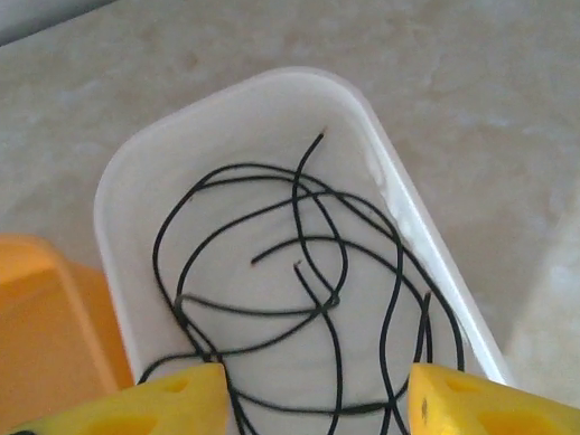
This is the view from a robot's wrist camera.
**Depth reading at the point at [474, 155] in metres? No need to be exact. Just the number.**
0.28

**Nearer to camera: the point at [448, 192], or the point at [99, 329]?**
point at [99, 329]

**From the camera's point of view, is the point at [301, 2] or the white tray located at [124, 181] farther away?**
point at [301, 2]

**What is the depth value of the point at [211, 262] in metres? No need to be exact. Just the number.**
0.29

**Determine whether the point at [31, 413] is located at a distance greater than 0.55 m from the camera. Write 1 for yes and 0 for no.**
0

